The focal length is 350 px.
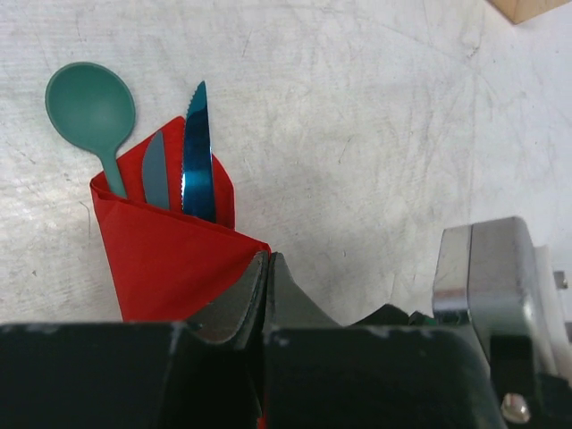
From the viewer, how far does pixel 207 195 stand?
213 millimetres

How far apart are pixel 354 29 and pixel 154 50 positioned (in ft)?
0.491

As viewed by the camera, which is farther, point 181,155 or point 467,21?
point 467,21

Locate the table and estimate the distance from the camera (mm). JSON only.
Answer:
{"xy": [375, 134], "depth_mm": 274}

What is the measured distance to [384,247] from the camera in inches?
11.00

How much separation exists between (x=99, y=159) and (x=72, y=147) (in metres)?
0.015

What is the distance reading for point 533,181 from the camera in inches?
14.13

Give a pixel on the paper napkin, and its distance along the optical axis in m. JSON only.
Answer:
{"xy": [171, 259], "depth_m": 0.174}

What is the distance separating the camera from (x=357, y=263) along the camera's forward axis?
0.882ft

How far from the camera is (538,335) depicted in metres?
0.078

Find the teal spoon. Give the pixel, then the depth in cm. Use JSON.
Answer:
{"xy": [90, 106], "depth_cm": 18.8}

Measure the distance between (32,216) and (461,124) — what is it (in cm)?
33.1

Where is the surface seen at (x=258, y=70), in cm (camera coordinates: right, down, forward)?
(-1.7, -9.9, 23.4)

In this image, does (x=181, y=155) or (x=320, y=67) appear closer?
(x=181, y=155)

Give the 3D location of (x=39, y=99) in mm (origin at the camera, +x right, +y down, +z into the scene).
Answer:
(-129, -63, 183)

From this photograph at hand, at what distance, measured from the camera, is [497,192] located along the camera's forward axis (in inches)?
13.23

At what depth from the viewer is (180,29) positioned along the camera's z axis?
21.2cm

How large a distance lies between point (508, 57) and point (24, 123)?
40.5cm

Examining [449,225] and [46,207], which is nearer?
[46,207]

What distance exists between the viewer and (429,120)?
0.298m
